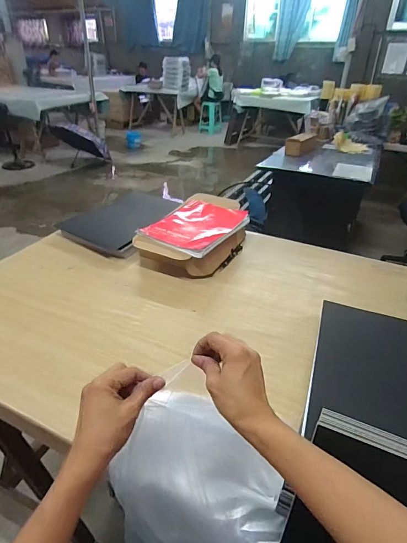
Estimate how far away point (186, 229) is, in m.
0.998
